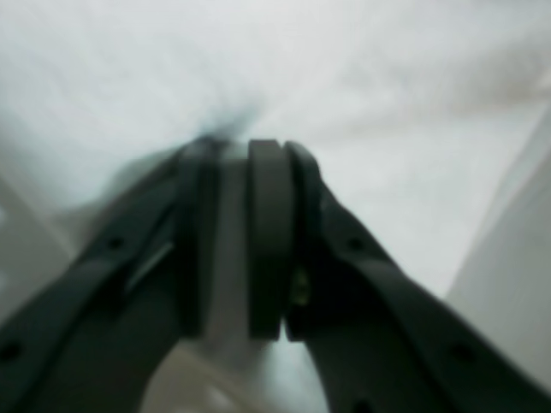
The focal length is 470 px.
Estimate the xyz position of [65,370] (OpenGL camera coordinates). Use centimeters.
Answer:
(-2.8, -2.2, -5.9)

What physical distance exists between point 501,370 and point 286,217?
45 millimetres

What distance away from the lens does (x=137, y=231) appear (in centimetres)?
8.4

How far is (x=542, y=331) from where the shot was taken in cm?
15.5

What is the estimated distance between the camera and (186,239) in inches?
3.41

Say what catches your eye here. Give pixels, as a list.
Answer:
- t-shirt (165, 14)

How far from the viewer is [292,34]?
121mm

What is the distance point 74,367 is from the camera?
0.06 metres

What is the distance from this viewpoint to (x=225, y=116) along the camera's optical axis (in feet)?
0.38

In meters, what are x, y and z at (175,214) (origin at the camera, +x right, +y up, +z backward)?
(-0.019, -0.001, -0.088)

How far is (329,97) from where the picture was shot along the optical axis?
12.6cm

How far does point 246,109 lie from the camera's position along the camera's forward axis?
11.8 centimetres

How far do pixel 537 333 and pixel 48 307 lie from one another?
148mm
